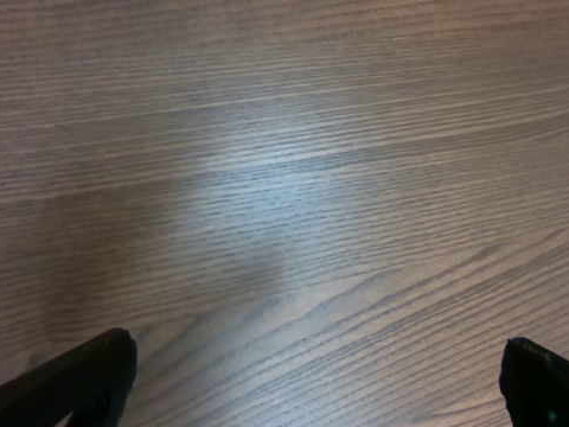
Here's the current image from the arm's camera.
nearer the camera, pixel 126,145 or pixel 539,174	pixel 126,145
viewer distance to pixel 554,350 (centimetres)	31.6
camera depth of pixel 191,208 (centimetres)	25.8
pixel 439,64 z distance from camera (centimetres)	29.2
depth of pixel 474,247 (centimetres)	29.9
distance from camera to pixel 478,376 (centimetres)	30.1
